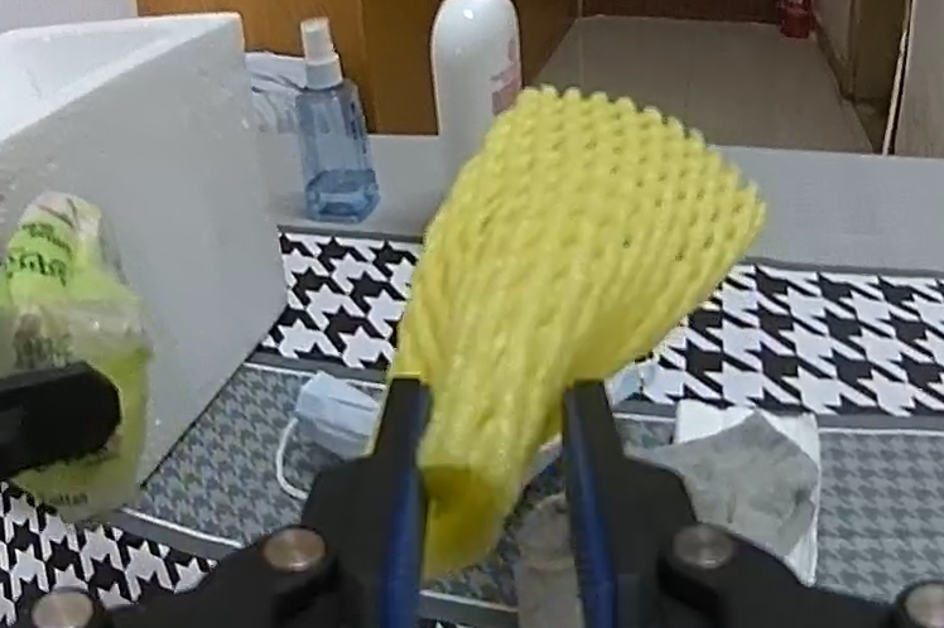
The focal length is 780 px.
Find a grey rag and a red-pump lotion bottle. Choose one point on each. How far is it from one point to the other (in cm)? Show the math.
Grey rag: at (747, 454), depth ≈ 25.0 cm
Red-pump lotion bottle: at (476, 63), depth ≈ 39.6 cm
Difference across the image ≈ 18.7 cm
Depth difference = 39.6 - 25.0 = 14.6 cm
Total distance = sqrt(difference across the image^2 + depth difference^2) = sqrt(18.7^2 + 14.6^2) = 23.7 cm
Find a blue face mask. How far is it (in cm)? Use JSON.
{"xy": [343, 404], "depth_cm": 27.4}
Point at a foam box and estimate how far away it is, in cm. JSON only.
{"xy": [53, 151], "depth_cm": 23.3}
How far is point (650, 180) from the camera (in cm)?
15.3
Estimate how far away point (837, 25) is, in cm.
291.1
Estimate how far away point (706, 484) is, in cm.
24.3
